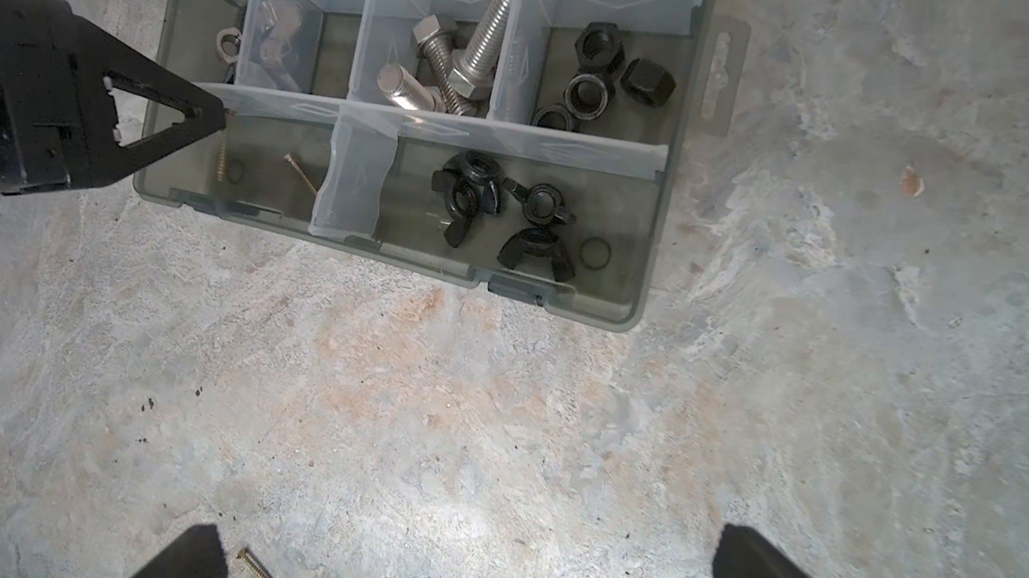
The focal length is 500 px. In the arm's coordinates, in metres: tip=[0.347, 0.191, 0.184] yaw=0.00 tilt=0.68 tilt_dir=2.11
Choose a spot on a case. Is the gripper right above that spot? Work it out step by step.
Case: pixel (643, 282)
Spot straight below the gripper: (591, 408)
Error right in the picture: about 0.029 m
Error up in the picture: about 0.055 m
Picture right, in the arm's axes = (cos(yaw), sin(yaw)) = (cos(0.00), sin(0.00)) = (1.000, 0.000)
Picture up, in the arm's axes = (-sin(yaw), cos(yaw)) = (0.000, 1.000)
Move = error right * picture right + error up * picture up = 0.029 * (1.000, 0.000) + 0.055 * (0.000, 1.000) = (0.029, 0.055) m
Goal = tip + move = (0.347, 0.191) + (0.029, 0.055) = (0.376, 0.246) m
Length of the move = sqrt(0.029^2 + 0.055^2) = 0.062 m
Lined up (within 0.02 m)? 0.062 >= 0.02, so no
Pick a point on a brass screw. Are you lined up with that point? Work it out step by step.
Brass screw: pixel (222, 164)
Spot straight below the gripper: (591, 408)
Error right in the picture: about -0.241 m
Error up in the picture: about 0.143 m
Picture right, in the arm's axes = (cos(yaw), sin(yaw)) = (cos(0.00), sin(0.00)) = (1.000, 0.000)
Picture up, in the arm's axes = (-sin(yaw), cos(yaw)) = (0.000, 1.000)
Move = error right * picture right + error up * picture up = -0.241 * (1.000, 0.000) + 0.143 * (0.000, 1.000) = (-0.241, 0.143) m
Goal = tip + move = (0.347, 0.191) + (-0.241, 0.143) = (0.106, 0.334) m
Length of the move = sqrt((-0.241)^2 + 0.143^2) = 0.280 m
Lined up (within 0.02 m)? 0.280 >= 0.02, so no
